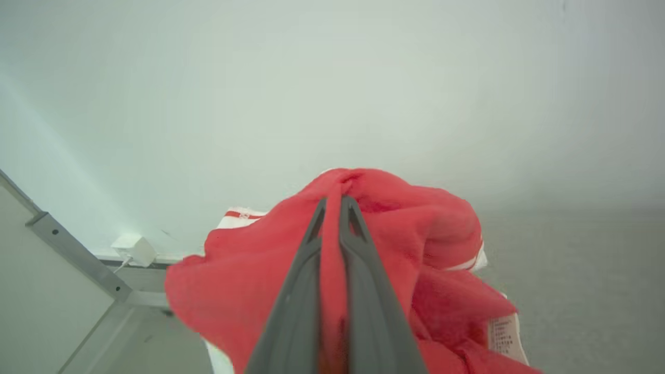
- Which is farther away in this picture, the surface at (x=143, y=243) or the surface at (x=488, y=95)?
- The surface at (x=143, y=243).
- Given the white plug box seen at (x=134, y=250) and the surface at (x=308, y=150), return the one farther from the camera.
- The white plug box seen at (x=134, y=250).
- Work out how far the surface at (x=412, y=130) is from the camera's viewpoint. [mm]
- 422 mm.
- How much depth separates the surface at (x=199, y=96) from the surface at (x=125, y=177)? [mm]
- 135 mm.
